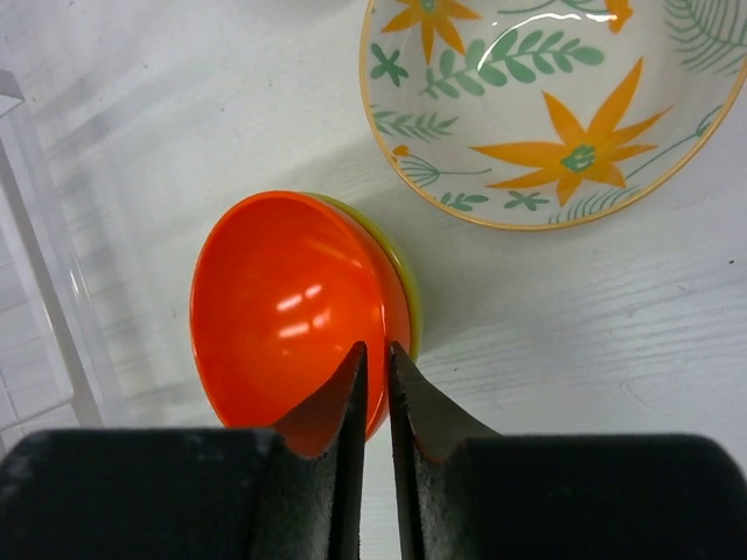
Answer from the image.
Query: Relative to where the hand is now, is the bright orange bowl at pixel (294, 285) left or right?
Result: left
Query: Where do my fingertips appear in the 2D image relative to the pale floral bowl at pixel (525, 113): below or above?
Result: below
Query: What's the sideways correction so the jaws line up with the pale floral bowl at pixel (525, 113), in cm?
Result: right 6 cm
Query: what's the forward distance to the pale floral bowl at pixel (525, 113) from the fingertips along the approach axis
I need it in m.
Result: about 0.10 m
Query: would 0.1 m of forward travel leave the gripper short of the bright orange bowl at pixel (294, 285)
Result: no
